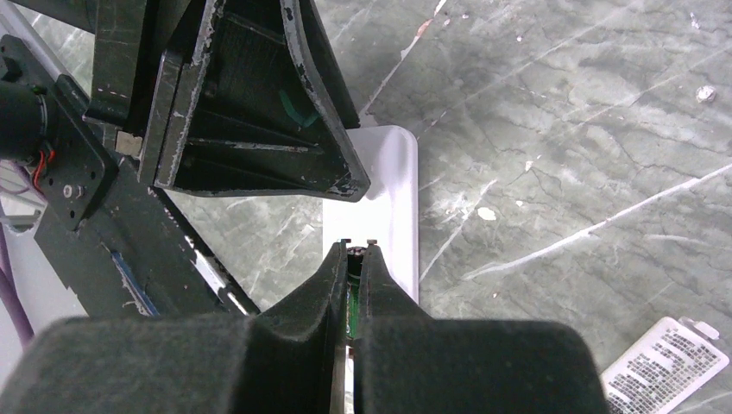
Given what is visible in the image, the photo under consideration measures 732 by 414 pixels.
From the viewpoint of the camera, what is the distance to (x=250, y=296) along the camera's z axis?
23.3 cm

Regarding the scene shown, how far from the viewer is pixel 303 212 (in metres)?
0.217

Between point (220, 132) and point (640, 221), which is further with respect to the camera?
point (640, 221)

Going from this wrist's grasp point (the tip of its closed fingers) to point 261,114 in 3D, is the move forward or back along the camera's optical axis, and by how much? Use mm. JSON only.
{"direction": "back", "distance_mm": 21}

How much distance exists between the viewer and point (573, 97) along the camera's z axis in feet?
0.531

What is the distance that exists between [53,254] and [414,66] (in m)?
0.334

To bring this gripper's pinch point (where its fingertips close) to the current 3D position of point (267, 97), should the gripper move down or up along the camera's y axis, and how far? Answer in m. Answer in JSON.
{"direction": "up", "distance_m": 0.054}

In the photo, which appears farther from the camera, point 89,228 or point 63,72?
point 63,72

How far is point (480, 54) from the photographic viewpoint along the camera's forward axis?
0.178m

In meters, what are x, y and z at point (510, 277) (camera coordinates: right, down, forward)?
(0.063, 0.033, 0.171)

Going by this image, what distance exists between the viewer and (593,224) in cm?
15.8

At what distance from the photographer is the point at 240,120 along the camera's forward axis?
0.417 feet

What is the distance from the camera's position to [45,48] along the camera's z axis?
0.329 metres

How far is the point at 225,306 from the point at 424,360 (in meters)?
0.237

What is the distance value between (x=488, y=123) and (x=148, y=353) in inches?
6.70

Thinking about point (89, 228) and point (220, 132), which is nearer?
point (220, 132)

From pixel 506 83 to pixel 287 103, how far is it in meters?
0.104

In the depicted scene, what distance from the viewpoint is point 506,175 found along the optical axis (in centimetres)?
17.3

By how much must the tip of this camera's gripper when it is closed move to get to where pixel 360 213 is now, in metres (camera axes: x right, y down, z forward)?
(0.000, -0.015, 0.033)

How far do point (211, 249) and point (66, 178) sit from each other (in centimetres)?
15.7

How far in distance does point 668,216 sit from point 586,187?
0.031 m

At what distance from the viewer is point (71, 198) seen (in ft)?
0.967

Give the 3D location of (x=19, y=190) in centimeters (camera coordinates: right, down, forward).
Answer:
(-32.1, -1.4, 33.6)

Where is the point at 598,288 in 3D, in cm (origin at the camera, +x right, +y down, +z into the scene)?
(9.5, 3.5, 15.7)

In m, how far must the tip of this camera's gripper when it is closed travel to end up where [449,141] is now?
0.074

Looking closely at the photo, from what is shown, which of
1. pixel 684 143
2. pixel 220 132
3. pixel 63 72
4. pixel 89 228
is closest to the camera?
pixel 220 132

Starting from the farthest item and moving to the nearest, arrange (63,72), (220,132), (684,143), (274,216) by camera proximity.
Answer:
(63,72)
(274,216)
(684,143)
(220,132)
